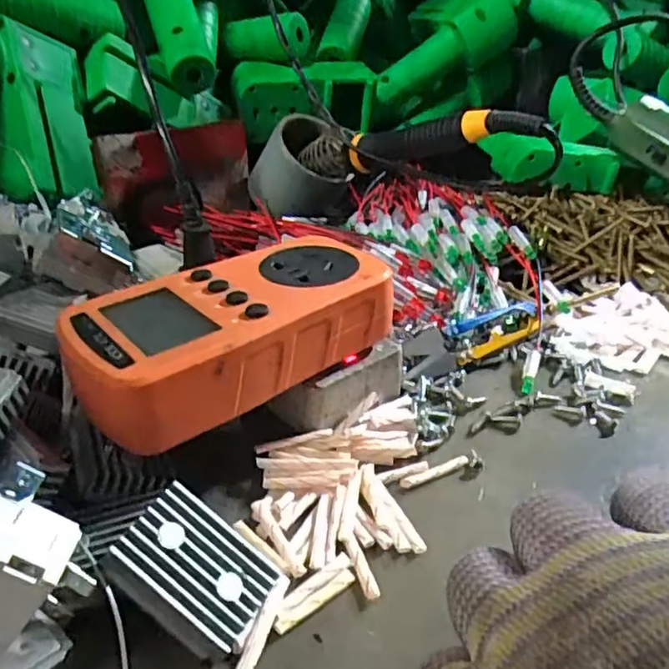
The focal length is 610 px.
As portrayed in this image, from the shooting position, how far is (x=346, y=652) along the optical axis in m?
0.18

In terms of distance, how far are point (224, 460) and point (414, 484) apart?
8.1 centimetres

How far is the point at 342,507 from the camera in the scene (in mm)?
223

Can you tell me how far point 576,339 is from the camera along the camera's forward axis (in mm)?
330

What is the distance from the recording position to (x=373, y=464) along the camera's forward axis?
0.24m

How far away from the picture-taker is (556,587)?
0.428 ft

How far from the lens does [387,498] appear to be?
0.23 meters

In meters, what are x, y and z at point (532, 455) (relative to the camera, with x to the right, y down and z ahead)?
(0.085, 0.051, 0.260)

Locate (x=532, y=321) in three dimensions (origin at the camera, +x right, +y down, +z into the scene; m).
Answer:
(0.110, -0.007, 0.337)

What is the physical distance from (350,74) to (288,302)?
322 millimetres

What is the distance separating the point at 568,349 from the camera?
32.3 centimetres

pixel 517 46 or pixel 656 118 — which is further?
pixel 517 46

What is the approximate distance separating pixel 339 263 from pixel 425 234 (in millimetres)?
110

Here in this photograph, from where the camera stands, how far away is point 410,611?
0.628 ft

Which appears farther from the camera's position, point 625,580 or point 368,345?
point 368,345

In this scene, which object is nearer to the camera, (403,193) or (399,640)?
(399,640)

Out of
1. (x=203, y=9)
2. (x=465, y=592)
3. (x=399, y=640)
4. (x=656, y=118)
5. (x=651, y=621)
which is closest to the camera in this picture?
(x=651, y=621)

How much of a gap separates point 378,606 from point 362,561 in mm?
16

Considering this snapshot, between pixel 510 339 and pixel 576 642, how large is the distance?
0.721ft

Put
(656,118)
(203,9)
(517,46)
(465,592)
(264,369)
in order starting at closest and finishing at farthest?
1. (465,592)
2. (264,369)
3. (656,118)
4. (203,9)
5. (517,46)

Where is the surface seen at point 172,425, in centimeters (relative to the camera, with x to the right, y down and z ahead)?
(-5.4, 3.0, 20.3)

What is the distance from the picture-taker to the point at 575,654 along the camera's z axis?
11.7 centimetres

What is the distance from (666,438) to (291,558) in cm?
17.5
